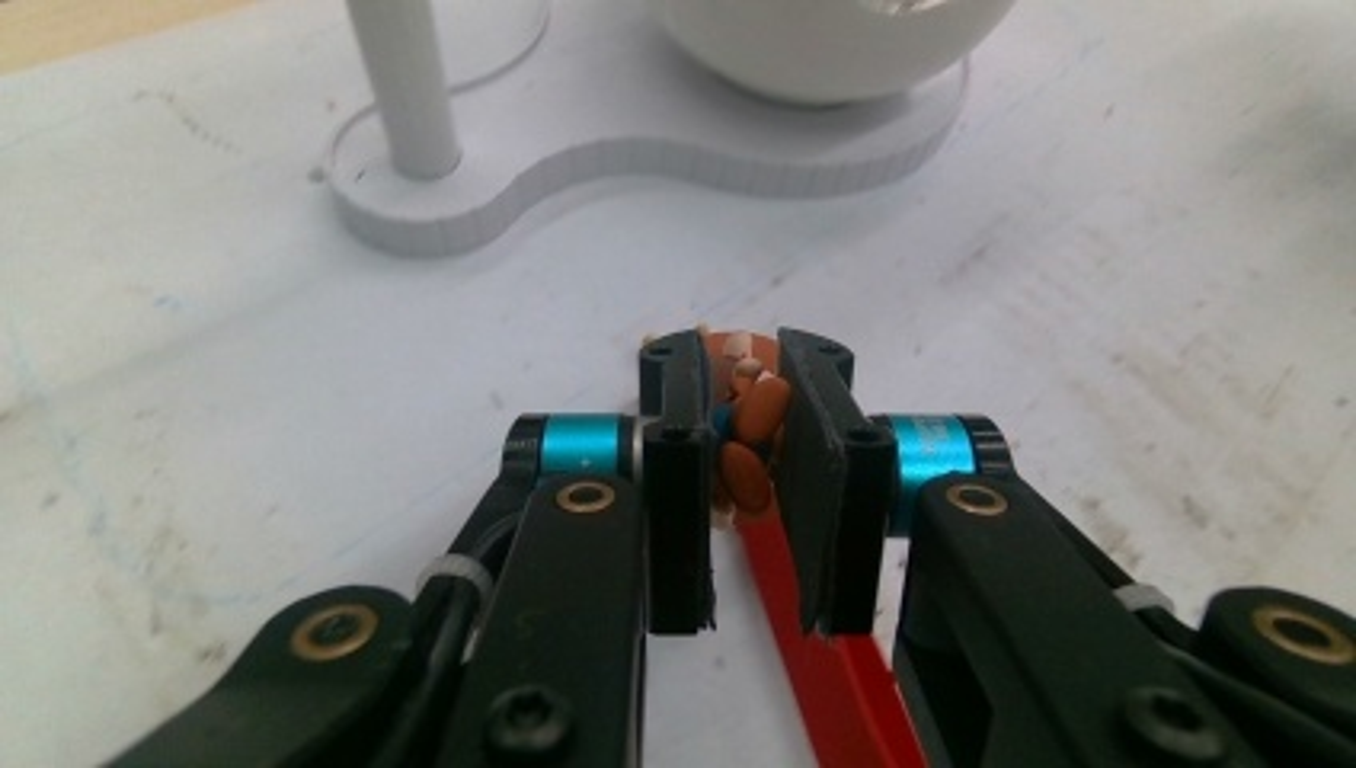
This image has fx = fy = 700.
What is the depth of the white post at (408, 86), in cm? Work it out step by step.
True span ≈ 1.9 cm
Edge pixels: (375, 93), (444, 79)
Apparent span = √((444 − 375)² + (93 − 79)²) = 70 px
Distance = focal length × true span / apparent span = 700 × 1.9 / 70 = 19.0 cm
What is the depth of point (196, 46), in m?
0.243
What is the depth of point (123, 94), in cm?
22.7
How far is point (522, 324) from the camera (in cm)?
20.0
